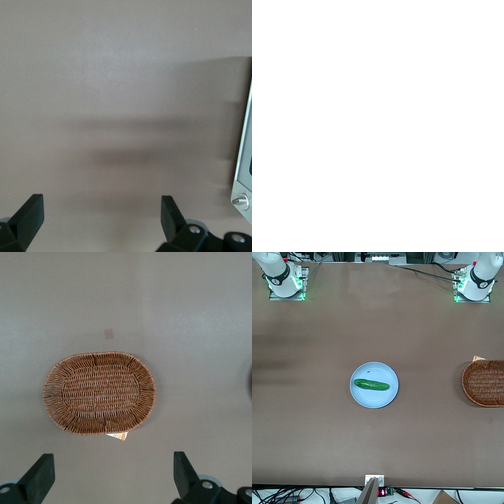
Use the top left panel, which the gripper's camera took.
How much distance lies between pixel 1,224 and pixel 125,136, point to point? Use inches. 16.6 in
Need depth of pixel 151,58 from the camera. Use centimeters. 48.0 cm
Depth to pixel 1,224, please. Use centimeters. 9.5 cm
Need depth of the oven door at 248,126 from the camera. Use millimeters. 481 mm
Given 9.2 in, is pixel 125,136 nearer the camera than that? no
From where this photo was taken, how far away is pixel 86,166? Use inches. 20.7 in
